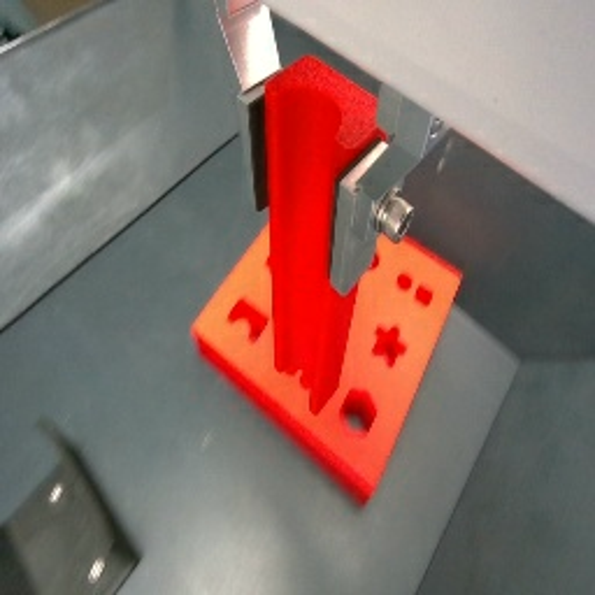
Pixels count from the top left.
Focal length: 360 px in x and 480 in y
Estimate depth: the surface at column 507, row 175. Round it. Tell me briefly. I'd say 15 in.
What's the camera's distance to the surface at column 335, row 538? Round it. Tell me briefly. It's roughly 14 in from the lens.
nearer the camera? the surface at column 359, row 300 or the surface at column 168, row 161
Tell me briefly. That would be the surface at column 359, row 300.
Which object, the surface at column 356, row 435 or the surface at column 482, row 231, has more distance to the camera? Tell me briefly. The surface at column 482, row 231 is further away.
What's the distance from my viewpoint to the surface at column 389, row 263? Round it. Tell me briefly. 17 in from the camera.
